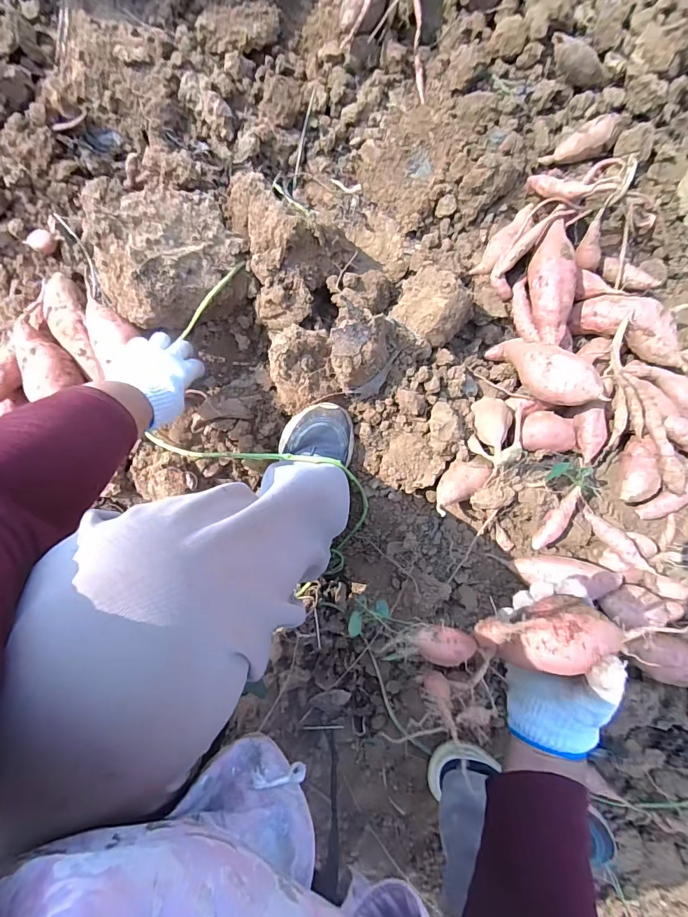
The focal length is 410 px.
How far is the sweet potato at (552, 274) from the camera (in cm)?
64.7
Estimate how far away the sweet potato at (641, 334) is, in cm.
65.3
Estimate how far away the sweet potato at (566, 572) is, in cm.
59.1
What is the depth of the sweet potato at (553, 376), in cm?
61.9
